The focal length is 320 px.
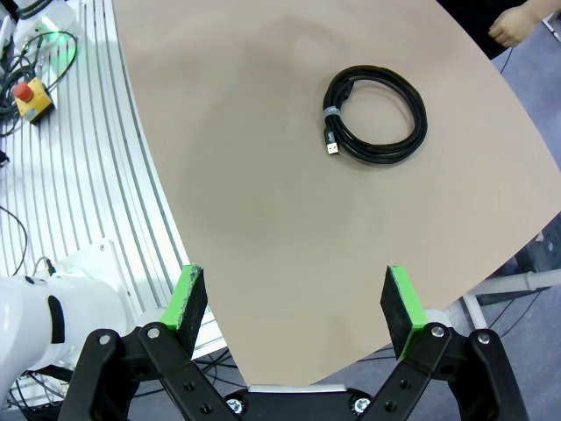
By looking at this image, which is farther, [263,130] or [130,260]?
[130,260]

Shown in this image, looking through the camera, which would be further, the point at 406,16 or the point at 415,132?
the point at 406,16

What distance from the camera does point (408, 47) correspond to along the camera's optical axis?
0.44 m

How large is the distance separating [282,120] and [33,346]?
414mm

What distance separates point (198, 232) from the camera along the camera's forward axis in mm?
363

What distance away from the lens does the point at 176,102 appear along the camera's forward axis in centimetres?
40.3

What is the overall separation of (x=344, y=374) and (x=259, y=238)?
1024mm

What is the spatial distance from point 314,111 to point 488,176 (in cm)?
27.0

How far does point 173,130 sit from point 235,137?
0.279ft

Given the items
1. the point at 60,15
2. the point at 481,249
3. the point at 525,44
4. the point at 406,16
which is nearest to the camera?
the point at 481,249

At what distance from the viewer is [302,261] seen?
0.36 m

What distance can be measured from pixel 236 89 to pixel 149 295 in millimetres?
350

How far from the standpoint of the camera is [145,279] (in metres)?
0.49

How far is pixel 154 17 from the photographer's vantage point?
1.468ft

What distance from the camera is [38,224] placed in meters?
0.51

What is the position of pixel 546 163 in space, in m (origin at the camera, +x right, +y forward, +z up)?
(0.453, 0.400, 0.094)

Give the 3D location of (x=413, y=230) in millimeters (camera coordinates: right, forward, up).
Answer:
(162, 369, -14)

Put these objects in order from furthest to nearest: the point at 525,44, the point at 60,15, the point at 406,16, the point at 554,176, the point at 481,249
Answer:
the point at 525,44 > the point at 60,15 > the point at 406,16 > the point at 554,176 > the point at 481,249

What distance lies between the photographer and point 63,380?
1.086 ft

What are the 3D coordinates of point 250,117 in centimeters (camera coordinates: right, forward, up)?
(-4.2, 39.9, 13.1)

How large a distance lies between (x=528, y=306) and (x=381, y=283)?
1409 millimetres

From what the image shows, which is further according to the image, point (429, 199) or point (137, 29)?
point (137, 29)

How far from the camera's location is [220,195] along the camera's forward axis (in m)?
0.37
